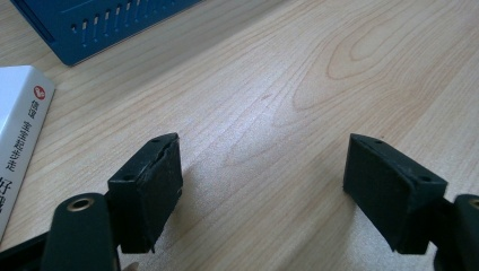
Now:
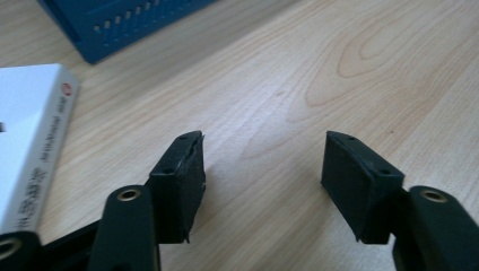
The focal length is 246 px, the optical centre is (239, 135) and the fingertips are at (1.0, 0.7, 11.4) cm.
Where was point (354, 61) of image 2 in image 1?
[344, 63]
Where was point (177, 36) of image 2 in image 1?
[161, 37]
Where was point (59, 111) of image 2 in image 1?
[30, 116]
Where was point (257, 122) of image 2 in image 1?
[241, 127]
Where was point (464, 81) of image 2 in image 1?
[458, 84]
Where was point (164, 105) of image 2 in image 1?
[144, 109]
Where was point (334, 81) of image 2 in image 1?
[323, 84]
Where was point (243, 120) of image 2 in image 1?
[227, 124]
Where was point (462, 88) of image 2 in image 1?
[456, 91]
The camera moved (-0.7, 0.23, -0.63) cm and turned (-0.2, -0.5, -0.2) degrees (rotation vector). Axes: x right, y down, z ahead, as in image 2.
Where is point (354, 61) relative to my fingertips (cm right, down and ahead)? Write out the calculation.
Match in image 1: (344, 63)
Lens distortion: small
With the camera's turn undone = (344, 63) rotated by (0.2, 0.5, 0.2) degrees = (347, 62)
Shift in x = 347 - 354 = -7 px, too small to triangulate
Depth ≈ 14.5 cm
Right of the camera = (x - centre x) · depth / focal length = (354 - 239) · 14.5 / 246 = 6.8 cm
Down from the camera = (y - centre y) · depth / focal length = (61 - 135) · 14.5 / 246 = -4.4 cm
Offset = (right, down, depth) - fingertips = (6.8, -4.4, 14.5) - (1.0, 0.7, 11.4) = (5.8, -5.1, 3.1) cm
Is that point where the fingertips would close? no
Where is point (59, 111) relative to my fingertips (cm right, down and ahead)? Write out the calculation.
Match in image 1: (30, 116)
Lens distortion: small
With the camera's turn undone = (30, 116) rotated by (0.2, 0.5, 0.2) degrees = (34, 115)
Shift in x = 34 - 59 = -25 px
Pixels from centre = 34 - 239 = -205 px
Depth = (focal length · move right - pixels from centre · move ahead) / shift = (246 · (-0.7) - (-205) · (-0.63)) / (-25) = (-172.2 - 129.15) / (-25) = -301.35 / (-25) = 12.1 cm
Right of the camera = (x - centre x) · depth / focal length = (59 - 239) · 12.1 / 246 = -8.9 cm
Down from the camera = (y - centre y) · depth / focal length = (111 - 135) · 12.1 / 246 = -1.2 cm
Offset = (right, down, depth) - fingertips = (-8.9, -1.2, 12.1) - (1.0, 0.7, 11.4) = (-9.9, -1.9, 0.7) cm
Is that point where the fingertips would close? no
